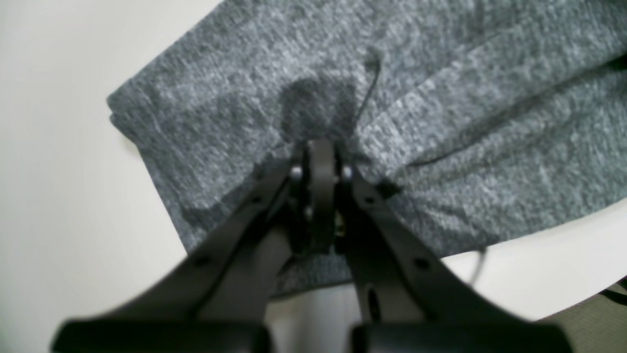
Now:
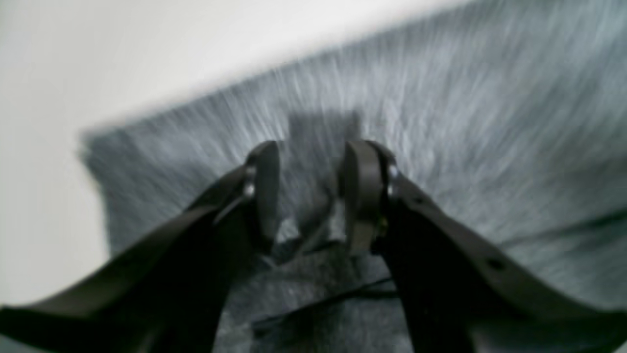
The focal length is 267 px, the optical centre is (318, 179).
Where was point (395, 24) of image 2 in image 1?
out of view
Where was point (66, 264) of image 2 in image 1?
[130, 235]
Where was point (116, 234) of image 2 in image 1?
[168, 190]
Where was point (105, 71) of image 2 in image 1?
[104, 39]
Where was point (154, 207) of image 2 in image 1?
[196, 152]
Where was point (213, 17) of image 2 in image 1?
out of view
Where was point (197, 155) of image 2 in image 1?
[223, 87]
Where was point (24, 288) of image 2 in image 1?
[98, 268]
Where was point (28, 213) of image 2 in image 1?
[78, 200]
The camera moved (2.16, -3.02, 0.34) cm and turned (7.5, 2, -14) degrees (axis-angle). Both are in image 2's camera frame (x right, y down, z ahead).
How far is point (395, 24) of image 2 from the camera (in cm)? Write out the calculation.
Same point in image 1: out of view, so can't triangulate
Depth ≈ 13.4 cm
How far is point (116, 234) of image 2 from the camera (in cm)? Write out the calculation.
Same point in image 1: (168, 190)
Lens distortion: small
Corrected for the turn = (168, 190) rotated by (-7.5, -2, 14) degrees = (152, 187)
Shift in y = 187 - 234 = -47 px
Pixels from centre = 187 - 179 = 8 px
Depth = (focal length * move down - pixels from centre * move ahead) / shift = (267 * (-3.02) - 8 * 0.34) / (-47) = (-806.34 - 2.72) / (-47) = -809.06 / (-47) = 17.2 cm
